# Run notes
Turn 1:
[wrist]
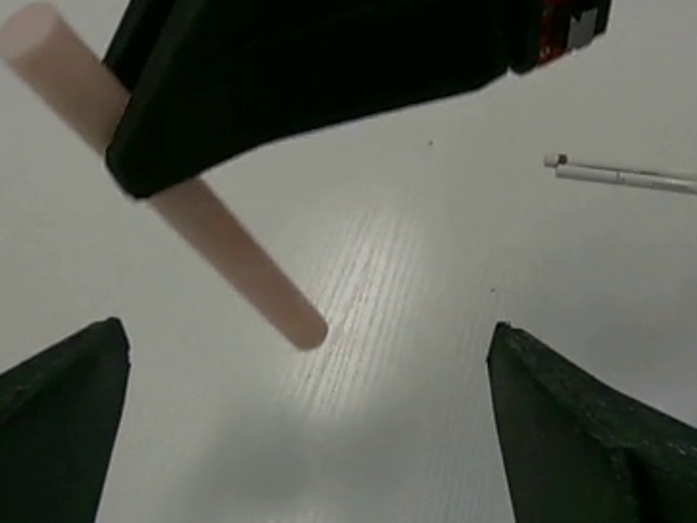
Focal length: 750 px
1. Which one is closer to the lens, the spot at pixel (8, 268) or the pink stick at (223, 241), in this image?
The pink stick at (223, 241)
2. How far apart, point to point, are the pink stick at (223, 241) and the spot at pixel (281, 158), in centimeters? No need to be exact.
32 cm
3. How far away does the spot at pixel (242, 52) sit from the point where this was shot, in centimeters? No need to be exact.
13 cm
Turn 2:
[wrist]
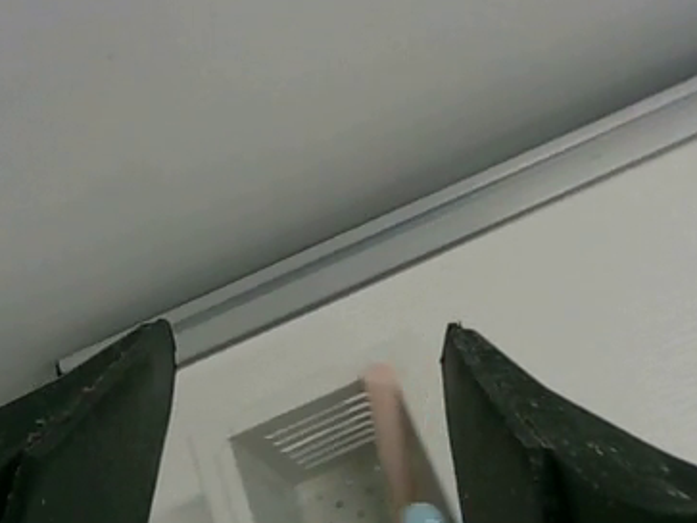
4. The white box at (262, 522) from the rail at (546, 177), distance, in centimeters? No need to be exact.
30 cm
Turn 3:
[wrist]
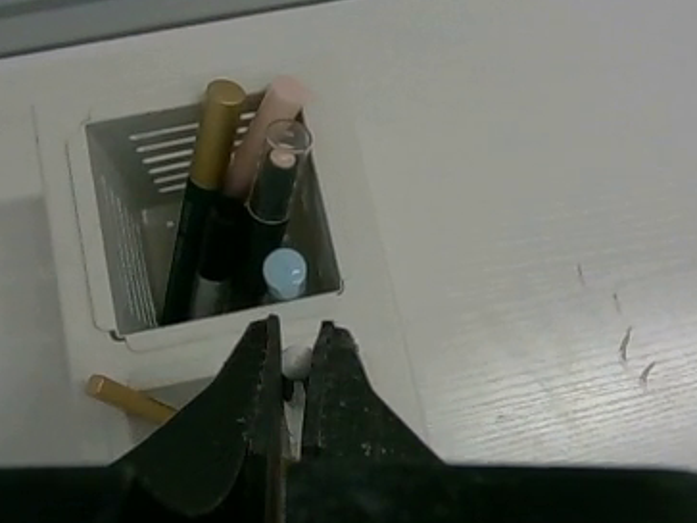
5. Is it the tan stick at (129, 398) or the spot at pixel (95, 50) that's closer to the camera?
The tan stick at (129, 398)
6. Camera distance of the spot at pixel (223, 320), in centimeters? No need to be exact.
24 cm
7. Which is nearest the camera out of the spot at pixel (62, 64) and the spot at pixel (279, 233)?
The spot at pixel (279, 233)
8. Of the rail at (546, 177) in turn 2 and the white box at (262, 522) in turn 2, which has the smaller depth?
The white box
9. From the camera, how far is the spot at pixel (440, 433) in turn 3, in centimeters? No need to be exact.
37 cm
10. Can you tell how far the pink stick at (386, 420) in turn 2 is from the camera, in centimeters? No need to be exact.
31 cm
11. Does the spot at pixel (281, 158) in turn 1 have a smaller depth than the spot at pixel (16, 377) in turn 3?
No
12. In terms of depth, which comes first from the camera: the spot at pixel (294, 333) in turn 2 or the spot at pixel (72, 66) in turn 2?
The spot at pixel (72, 66) in turn 2
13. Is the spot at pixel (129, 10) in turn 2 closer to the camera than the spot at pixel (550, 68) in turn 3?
Yes
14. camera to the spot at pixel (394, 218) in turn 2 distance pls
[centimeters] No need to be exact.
52 cm
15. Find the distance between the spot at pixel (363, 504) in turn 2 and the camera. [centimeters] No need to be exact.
39 cm
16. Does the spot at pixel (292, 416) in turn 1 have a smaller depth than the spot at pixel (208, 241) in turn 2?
Yes
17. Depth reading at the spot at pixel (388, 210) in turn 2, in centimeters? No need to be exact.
54 cm
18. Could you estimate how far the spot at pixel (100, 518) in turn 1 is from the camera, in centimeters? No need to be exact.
38 cm
